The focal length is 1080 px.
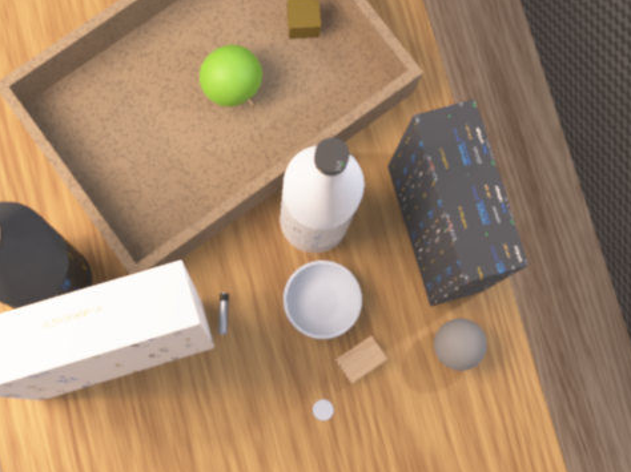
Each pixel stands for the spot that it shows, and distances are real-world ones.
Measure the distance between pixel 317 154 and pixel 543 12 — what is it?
108.6 cm

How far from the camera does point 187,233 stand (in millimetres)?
1124

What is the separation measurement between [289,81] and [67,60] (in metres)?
0.250

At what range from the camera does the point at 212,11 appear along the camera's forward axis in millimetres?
1242

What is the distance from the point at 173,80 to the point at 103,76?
0.264ft

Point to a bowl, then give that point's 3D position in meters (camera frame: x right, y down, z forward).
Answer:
[322,299], at (0.008, 0.070, 1.191)

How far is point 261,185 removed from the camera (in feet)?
3.729

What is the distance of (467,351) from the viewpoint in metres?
1.139

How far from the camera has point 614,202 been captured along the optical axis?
1.786m

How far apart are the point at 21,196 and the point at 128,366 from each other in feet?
0.841

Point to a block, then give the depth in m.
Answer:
[304, 17], 1.209 m

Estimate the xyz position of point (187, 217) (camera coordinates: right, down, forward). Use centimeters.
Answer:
(-14.3, -2.1, 120.0)

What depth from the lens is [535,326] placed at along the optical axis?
1876mm

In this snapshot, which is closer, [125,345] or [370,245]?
[125,345]

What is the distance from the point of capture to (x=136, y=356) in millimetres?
1002

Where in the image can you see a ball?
(459,345)

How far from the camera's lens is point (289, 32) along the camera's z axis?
1.219 meters

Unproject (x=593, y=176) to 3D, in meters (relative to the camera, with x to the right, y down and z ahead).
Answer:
(0.470, -0.102, 1.849)
